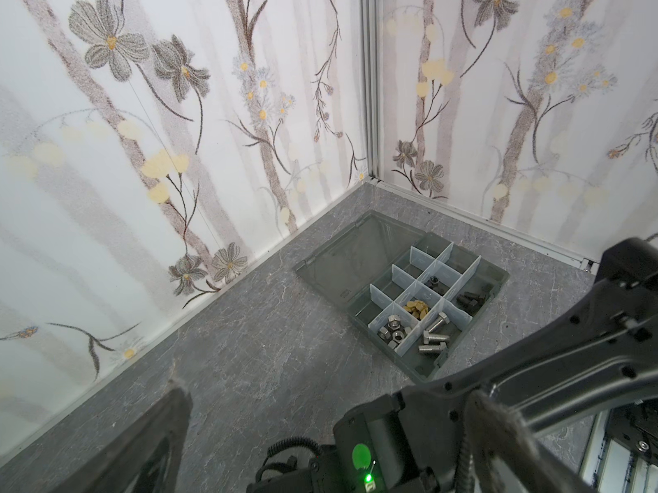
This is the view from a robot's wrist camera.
Please compute the straight-line distance between the surface at (68, 165) and the surface at (27, 403).
438 millimeters
How much is the distance from the surface at (329, 132) to the surface at (286, 404)?
654 millimeters
Where along the depth axis is the surface at (27, 436), counting from the camera?
531 millimeters
Which of the surface at (326, 88) and the surface at (286, 404) is the camera farther from?
the surface at (326, 88)
